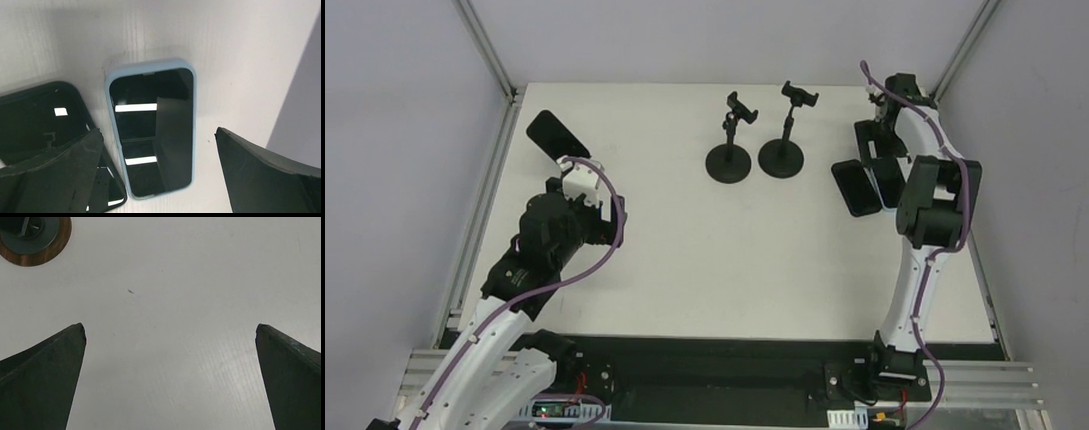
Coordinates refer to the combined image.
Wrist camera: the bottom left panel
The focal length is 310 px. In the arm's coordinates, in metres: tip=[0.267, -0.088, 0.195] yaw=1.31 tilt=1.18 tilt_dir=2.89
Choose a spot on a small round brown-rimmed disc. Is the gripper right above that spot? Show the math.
Small round brown-rimmed disc: at (36, 239)
Spot straight below the gripper: (177, 363)
Error right in the image ≈ -0.162 m
Error up in the image ≈ 0.140 m
Image right, in the arm's axes = (cos(yaw), sin(yaw)) = (cos(1.31), sin(1.31)) = (0.258, 0.966)
Image up, in the arm's axes = (-sin(yaw), cos(yaw)) = (-0.966, 0.258)
Move = error right · image right + error up · image up = -0.162 · (0.258, 0.966) + 0.140 · (-0.966, 0.258) = (-0.177, -0.120) m
Target = tip + move = (0.267, -0.088) + (-0.177, -0.120) = (0.090, -0.208) m
Length of the move = √((-0.177)² + (-0.120)²) = 0.214 m
Lined up (within 0.02 m)? 0.214 ≥ 0.02, so no
